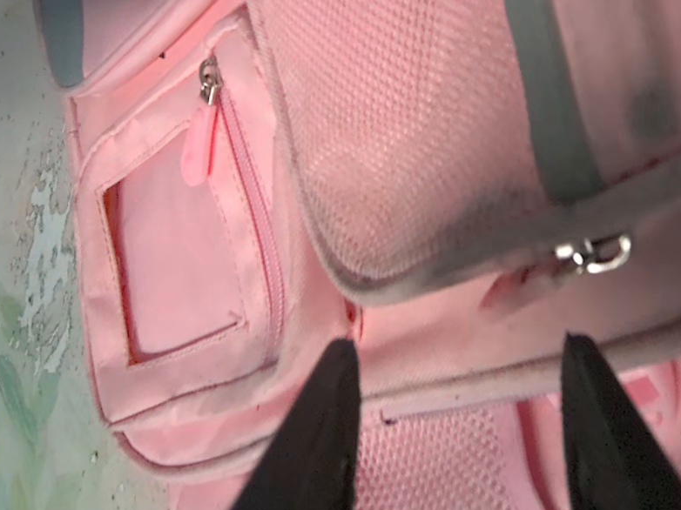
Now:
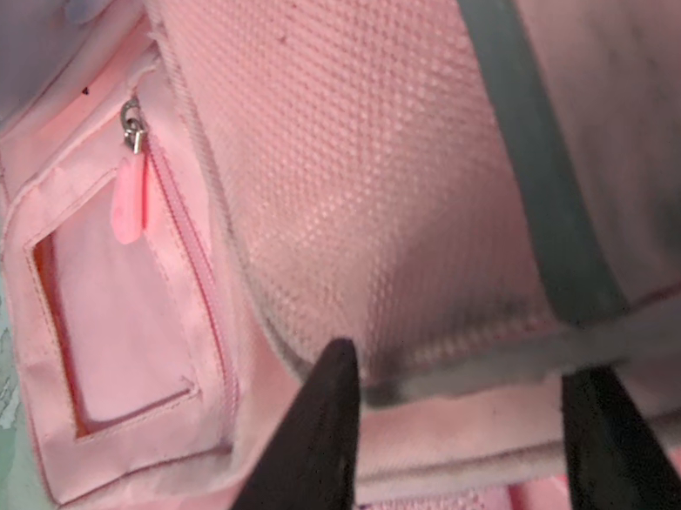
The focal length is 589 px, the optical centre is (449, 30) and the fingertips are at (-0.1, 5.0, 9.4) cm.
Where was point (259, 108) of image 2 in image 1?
[338, 48]
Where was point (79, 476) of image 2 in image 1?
[130, 398]
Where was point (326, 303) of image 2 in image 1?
[371, 213]
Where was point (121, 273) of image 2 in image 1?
[183, 216]
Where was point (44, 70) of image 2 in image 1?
[131, 31]
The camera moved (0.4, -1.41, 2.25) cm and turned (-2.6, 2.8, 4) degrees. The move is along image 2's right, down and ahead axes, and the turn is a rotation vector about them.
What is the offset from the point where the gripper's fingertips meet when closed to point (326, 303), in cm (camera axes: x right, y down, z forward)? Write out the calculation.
Same point in image 1: (371, 213)
Lens distortion: small
Without the rotation = (371, 213) rotated by (2.6, -2.8, -4) degrees = (355, 191)
Disparity in y = 191 - 303 = -112 px
Pixels from centre = 191 - 30 = 161 px
Depth = (focal length * move down - pixels from centre * move ahead) / disparity = (589 * (-1.41) - 161 * 2.25) / (-112) = (-830.49 - 362.25) / (-112) = -1192.74 / (-112) = 10.6 cm
Right of the camera ~ -2.2 cm
Down from the camera ~ 4.6 cm
Offset = (right, down, depth) - fingertips = (-2.2, 4.6, 10.6) - (-0.1, 5.0, 9.4) = (-2.1, -0.4, 1.2) cm
Between the fingers? maybe
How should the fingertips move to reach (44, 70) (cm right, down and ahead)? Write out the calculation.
Same point in image 1: (131, 31)
Lens distortion: small
Without the rotation = (131, 31) rotated by (2.6, -2.8, -4) degrees = (93, 28)
Disparity in x = 93 - 44 = 49 px
Pixels from centre = 93 - 449 = -356 px
Depth = (focal length * move right - pixels from centre * move ahead) / disparity = (589 * 0.4 - (-356) * 2.25) / 49 = (235.6 - (-801)) / 49 = 1036.6 / 49 = 21.2 cm
Right of the camera ~ -14.7 cm
Down from the camera ~ 1.3 cm
Offset = (right, down, depth) - fingertips = (-14.7, 1.3, 21.2) - (-0.1, 5.0, 9.4) = (-14.6, -3.7, 11.8) cm
Between the fingers? no
